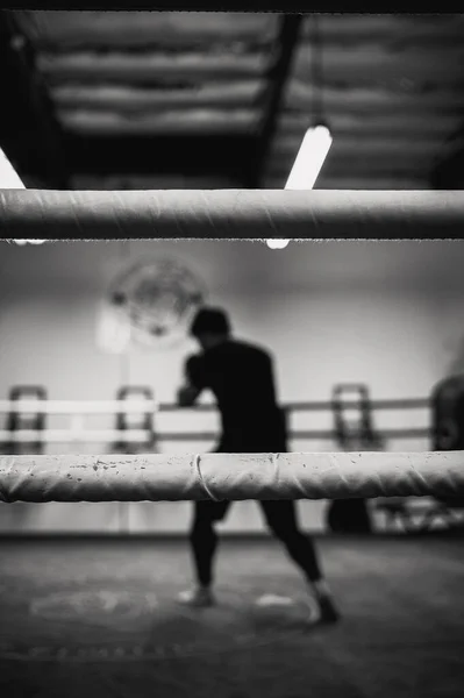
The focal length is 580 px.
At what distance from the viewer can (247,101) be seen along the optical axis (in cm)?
461

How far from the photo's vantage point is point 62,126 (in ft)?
16.3

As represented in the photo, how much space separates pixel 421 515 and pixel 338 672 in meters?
4.06

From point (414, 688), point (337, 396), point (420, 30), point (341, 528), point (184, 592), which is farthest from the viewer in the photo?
point (337, 396)

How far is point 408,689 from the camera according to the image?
1640 mm

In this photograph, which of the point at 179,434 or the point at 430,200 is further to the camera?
the point at 179,434

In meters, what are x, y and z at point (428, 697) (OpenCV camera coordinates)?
(0.53, 0.95, 1.57)

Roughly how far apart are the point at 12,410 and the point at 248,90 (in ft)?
11.1

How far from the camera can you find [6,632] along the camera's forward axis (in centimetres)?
225

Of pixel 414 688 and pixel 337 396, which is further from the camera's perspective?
pixel 337 396

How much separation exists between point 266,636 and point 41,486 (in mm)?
1505

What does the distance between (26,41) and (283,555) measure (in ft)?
12.8

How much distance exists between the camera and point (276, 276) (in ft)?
20.1

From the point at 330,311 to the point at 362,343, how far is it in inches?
18.7

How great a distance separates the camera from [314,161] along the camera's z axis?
133 inches

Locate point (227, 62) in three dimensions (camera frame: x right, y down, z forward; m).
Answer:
(-0.03, -2.03, 4.09)

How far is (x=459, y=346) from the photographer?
617 cm

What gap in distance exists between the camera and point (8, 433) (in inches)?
207

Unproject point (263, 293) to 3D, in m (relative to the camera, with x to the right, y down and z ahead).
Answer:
(0.33, -0.58, 6.09)

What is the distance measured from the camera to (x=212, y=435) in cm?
575

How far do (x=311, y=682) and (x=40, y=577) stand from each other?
215 centimetres

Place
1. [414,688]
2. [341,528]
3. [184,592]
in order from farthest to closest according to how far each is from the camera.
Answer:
[341,528] → [184,592] → [414,688]

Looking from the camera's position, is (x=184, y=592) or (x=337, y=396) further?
(x=337, y=396)
